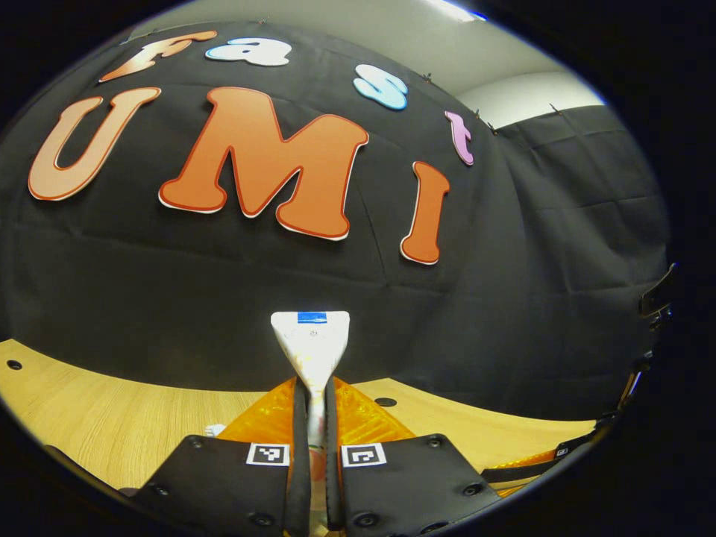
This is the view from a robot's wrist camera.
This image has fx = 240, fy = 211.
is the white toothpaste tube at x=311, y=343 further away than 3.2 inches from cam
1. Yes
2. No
1

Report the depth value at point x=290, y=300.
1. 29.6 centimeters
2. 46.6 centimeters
2

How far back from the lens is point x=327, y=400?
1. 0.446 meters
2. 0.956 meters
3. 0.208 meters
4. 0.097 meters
4

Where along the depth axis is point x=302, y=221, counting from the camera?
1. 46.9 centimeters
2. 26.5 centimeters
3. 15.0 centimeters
1

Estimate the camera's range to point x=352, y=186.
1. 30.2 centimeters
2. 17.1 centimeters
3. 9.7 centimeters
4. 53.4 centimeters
4

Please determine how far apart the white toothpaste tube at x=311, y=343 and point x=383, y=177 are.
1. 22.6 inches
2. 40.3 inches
1

